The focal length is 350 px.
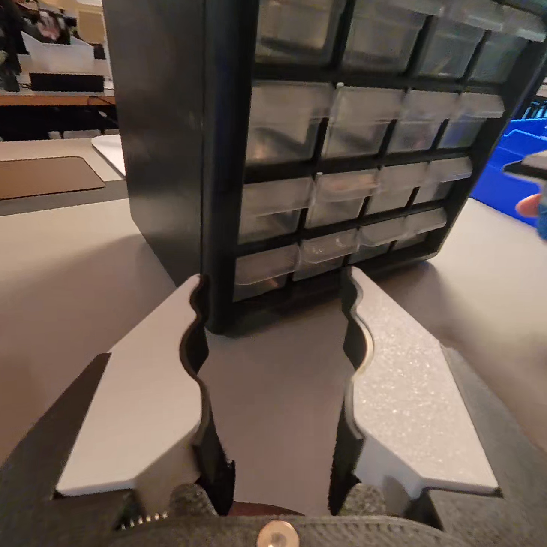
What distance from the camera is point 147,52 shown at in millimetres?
198

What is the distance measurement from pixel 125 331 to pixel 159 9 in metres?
0.177

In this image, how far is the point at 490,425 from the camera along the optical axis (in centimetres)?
6.8

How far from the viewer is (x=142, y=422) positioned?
0.070 meters

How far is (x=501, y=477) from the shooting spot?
58mm

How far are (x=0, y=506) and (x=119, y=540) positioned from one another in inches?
0.99

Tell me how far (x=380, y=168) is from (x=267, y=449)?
0.197 metres

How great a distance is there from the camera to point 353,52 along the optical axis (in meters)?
0.186

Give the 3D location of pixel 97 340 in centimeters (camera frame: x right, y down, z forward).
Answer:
(-11.5, 4.6, 22.3)

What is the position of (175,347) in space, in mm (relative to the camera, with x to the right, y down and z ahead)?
(-26, 21, 92)

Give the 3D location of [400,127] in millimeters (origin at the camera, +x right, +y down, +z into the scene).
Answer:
(84, -93, 239)

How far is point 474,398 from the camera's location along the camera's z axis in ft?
0.245

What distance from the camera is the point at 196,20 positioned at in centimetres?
14.8

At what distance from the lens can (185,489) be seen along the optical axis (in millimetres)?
56

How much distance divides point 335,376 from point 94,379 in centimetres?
17.4

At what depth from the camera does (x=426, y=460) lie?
6.1 cm
